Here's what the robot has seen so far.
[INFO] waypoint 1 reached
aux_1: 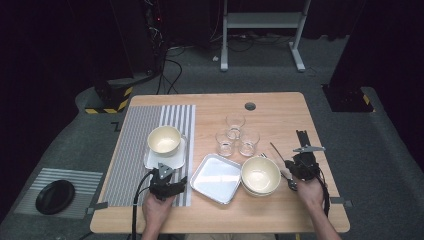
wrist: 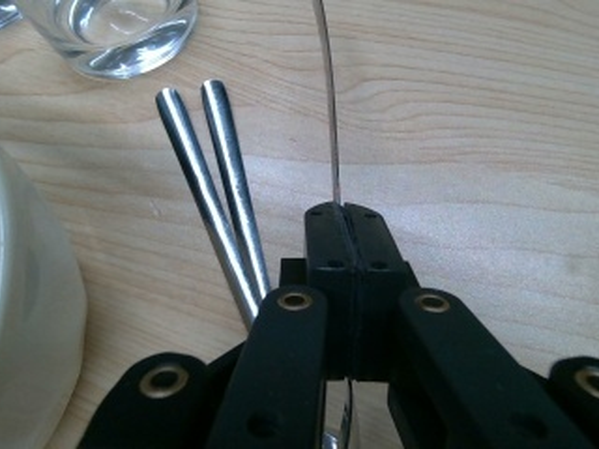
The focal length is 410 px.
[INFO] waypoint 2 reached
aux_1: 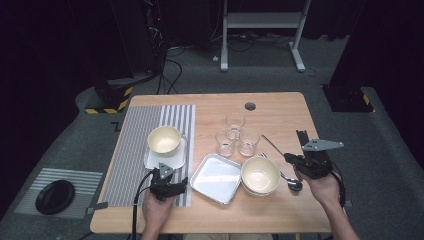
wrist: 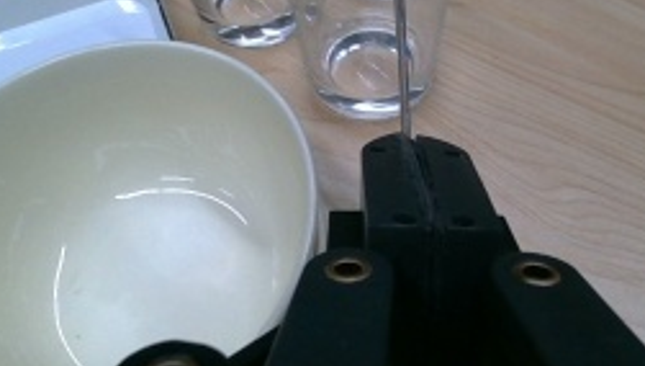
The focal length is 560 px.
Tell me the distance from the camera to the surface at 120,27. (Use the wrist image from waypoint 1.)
17.0 centimetres

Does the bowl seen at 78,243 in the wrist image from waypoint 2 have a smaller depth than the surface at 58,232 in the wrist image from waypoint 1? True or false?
False

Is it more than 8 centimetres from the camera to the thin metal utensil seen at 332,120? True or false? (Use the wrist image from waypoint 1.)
True

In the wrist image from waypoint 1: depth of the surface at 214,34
17.7 centimetres

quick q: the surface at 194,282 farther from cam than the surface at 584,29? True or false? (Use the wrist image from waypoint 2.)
False

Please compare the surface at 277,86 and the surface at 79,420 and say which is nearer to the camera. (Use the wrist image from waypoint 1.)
The surface at 79,420

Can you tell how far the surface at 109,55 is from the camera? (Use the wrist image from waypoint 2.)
18.1 centimetres

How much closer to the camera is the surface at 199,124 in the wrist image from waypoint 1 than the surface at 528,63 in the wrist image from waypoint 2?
11.5 centimetres

